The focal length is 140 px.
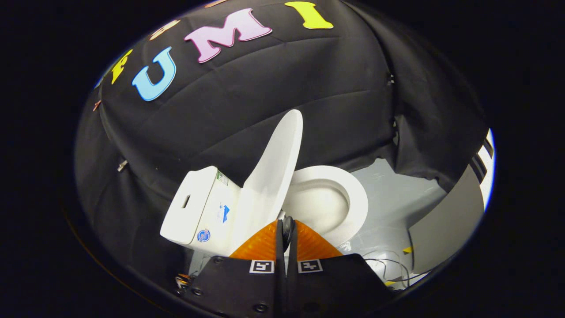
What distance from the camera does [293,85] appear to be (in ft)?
1.932

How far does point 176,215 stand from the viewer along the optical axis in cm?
34.9

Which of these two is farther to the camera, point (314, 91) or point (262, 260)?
point (314, 91)

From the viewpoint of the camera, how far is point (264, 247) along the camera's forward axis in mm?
86

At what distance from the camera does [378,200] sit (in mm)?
830

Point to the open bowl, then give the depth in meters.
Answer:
(348, 198), 0.444 meters

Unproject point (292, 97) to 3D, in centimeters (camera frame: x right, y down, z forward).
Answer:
(2.9, -35.7, 62.9)

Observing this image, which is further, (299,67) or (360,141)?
(360,141)

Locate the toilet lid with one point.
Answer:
(273, 172)

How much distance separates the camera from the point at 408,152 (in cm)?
77.6

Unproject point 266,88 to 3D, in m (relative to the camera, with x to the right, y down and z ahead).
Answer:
(-0.094, -0.392, 0.577)

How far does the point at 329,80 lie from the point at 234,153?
0.697 m

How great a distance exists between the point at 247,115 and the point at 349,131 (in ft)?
2.009

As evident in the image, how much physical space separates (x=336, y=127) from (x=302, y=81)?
36.1 centimetres

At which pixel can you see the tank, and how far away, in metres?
(196, 207), 0.372 metres

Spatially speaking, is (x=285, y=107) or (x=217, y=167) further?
(x=217, y=167)

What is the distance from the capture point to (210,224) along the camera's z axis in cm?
37.2

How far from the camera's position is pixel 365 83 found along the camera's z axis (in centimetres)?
59.3

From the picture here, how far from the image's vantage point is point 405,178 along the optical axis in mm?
861

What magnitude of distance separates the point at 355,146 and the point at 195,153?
1.048 m
